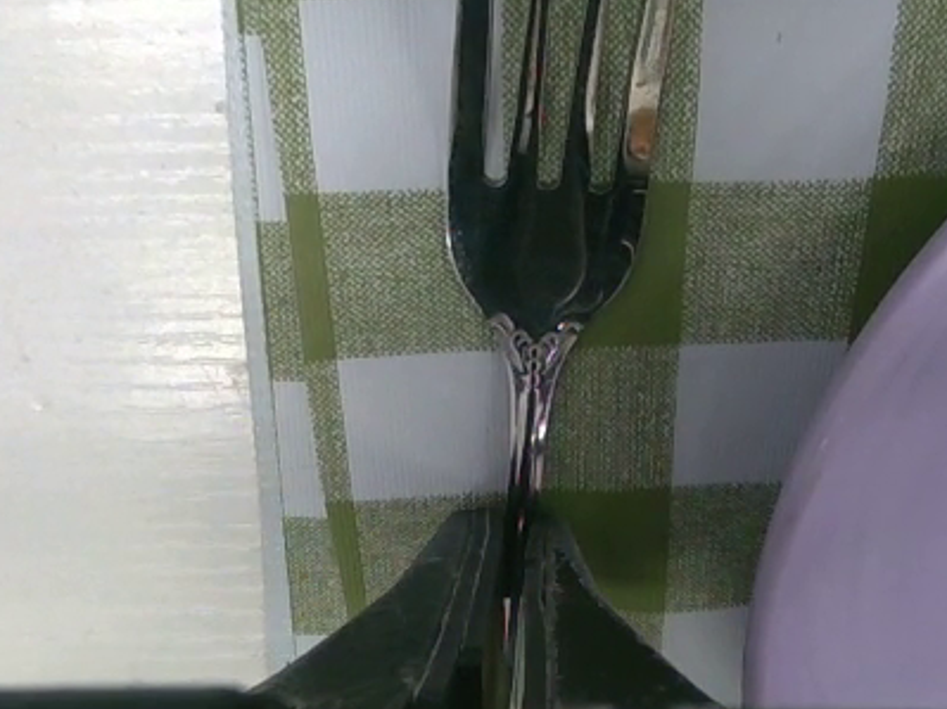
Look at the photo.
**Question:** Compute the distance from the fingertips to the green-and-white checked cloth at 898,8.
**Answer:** 3.6 inches

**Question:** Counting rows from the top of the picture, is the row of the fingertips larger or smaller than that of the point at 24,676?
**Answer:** smaller

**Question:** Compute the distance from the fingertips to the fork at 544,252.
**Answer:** 1.8 inches

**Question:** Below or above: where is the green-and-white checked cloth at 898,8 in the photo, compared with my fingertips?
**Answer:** above

